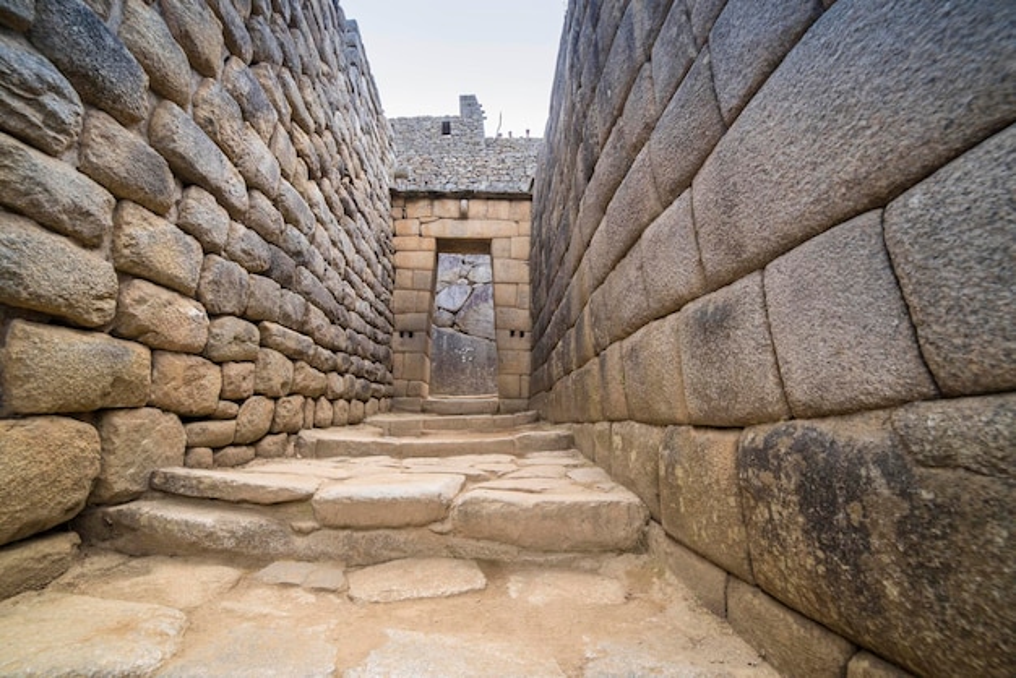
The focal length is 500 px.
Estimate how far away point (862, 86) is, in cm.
87.6
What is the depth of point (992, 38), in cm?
73.8
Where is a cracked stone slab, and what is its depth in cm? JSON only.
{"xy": [416, 579], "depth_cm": 145.7}
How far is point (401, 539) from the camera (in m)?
1.587
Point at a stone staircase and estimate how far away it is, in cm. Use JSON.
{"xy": [388, 497], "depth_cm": 160.8}
